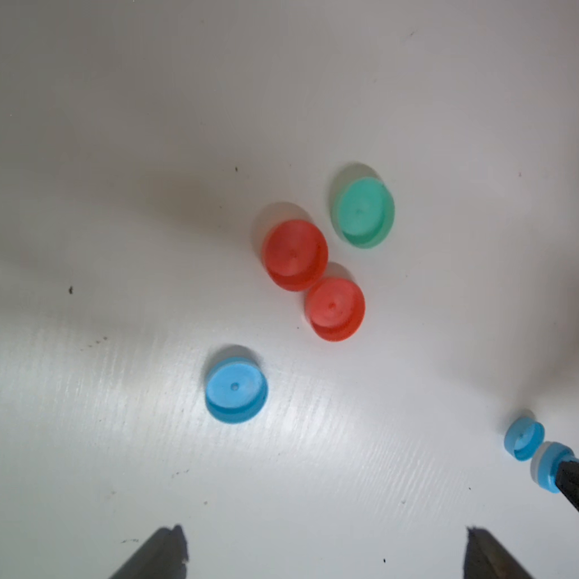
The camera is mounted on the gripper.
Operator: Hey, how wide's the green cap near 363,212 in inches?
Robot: 1 inch
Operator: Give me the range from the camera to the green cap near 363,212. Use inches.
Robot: 6 inches
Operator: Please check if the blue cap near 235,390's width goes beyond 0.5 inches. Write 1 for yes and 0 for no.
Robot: 1
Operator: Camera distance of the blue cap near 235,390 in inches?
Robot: 6 inches
